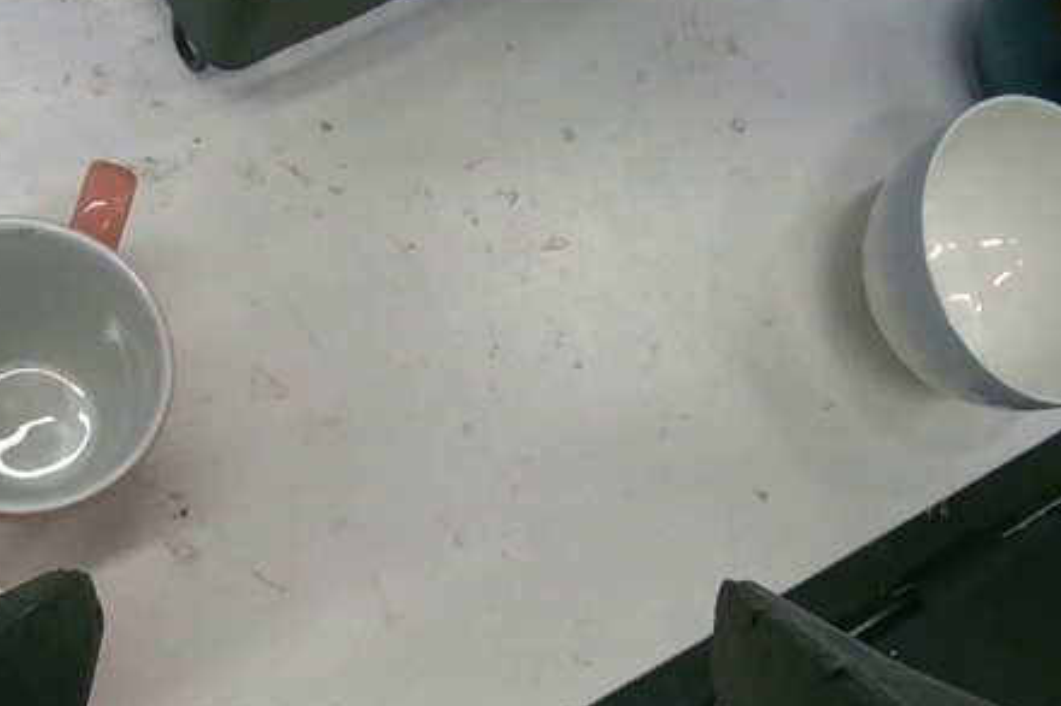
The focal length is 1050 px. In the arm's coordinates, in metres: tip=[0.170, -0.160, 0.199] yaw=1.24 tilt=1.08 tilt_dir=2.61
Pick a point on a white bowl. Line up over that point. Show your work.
White bowl: pixel (1011, 249)
Going straight down, the gripper lands at: (208, 617)
Gap right in the image ~ 0.314 m
Gap up in the image ~ 0.155 m
Image right, in the arm's axes = (cos(yaw), sin(yaw)) = (cos(1.24), sin(1.24)) = (0.325, 0.946)
Image up, in the arm's axes = (-sin(yaw), cos(yaw)) = (-0.946, 0.325)
Move = gap right * image right + gap up * image up = 0.314 * (0.325, 0.946) + 0.155 * (-0.946, 0.325) = (-0.045, 0.347) m
New position = tip + move = (0.170, -0.160) + (-0.045, 0.347) = (0.125, 0.187) m
Length of the move = sqrt((-0.045)**2 + 0.347**2) = 0.350 m
Lined up already (within 0.02 m)? 0.350 >= 0.02, so no
